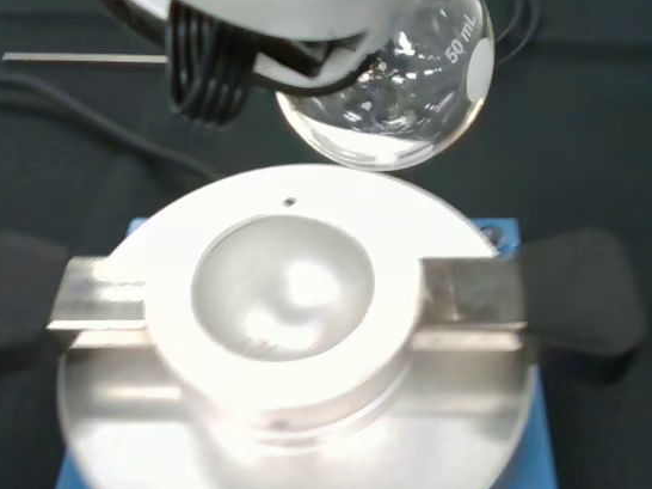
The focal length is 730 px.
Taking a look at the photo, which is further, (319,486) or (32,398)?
(32,398)

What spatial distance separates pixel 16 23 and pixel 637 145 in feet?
1.249

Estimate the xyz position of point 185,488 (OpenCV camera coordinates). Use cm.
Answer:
(-3.9, 6.7, 20.3)

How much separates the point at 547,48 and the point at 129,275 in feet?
1.040

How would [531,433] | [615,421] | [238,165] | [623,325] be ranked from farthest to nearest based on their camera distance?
[238,165], [615,421], [531,433], [623,325]

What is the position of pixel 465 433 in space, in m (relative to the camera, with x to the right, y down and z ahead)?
(0.040, 0.054, 0.207)

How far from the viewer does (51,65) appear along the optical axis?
44.5 centimetres

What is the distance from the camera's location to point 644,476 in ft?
0.932

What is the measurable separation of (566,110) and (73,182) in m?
0.270

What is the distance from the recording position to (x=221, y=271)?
218mm

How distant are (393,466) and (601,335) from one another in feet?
0.218

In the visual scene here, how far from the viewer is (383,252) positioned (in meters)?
0.213

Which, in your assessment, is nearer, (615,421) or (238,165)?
(615,421)

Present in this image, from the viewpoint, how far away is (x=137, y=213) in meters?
0.372

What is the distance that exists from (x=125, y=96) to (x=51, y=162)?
6.0 centimetres

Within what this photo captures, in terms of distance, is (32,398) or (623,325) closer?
(623,325)

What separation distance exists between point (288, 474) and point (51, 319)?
80mm

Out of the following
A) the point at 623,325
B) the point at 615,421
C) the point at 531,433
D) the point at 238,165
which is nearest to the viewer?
the point at 623,325

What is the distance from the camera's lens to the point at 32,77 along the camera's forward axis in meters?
0.439

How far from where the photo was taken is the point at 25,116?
0.419m

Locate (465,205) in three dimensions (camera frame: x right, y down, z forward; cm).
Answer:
(7.1, -2.0, 36.9)

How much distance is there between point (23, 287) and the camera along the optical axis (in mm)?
217

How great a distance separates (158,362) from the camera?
22.6 centimetres
